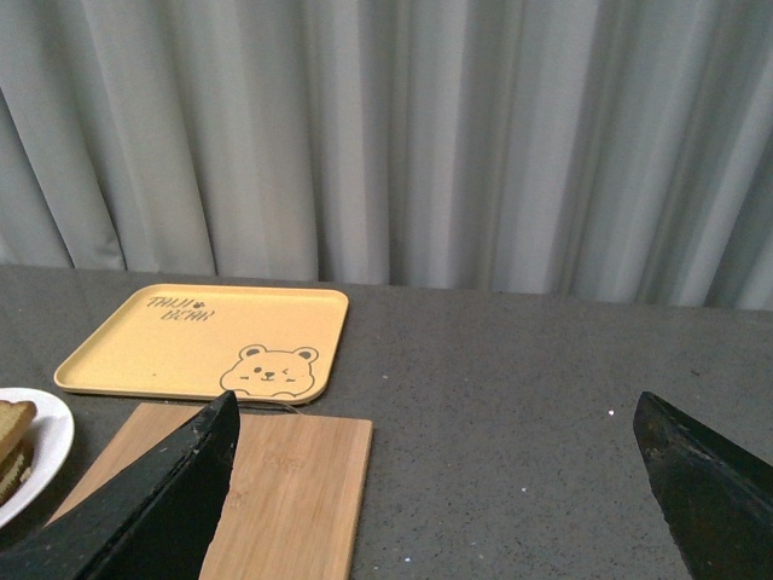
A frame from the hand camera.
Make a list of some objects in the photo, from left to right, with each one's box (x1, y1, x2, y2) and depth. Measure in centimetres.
white plate: [0, 388, 74, 528], 44.0 cm
gray curtain: [0, 0, 773, 308], 64.4 cm
sandwich: [0, 401, 37, 506], 41.9 cm
wooden cutting board: [52, 404, 372, 580], 37.5 cm
yellow bear tray: [54, 284, 348, 405], 61.0 cm

